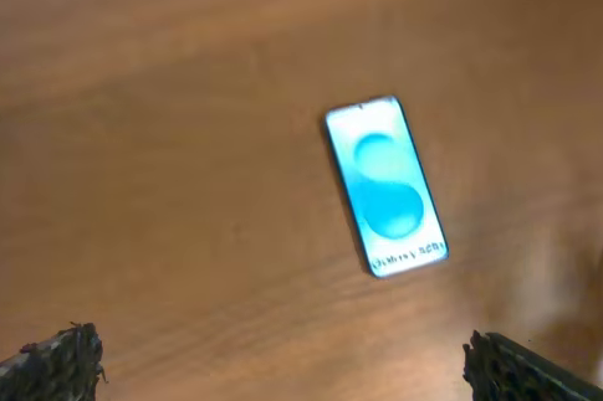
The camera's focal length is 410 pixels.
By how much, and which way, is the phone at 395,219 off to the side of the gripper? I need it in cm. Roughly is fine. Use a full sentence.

Lining my fingers up with the phone at 395,219 takes a sideways move of 10 centimeters right.

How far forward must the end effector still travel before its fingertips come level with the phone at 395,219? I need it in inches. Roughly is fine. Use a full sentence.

The forward offset of the phone at 395,219 from the gripper's fingertips along the approach axis is 10 inches.

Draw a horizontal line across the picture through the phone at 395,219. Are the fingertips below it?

Yes.

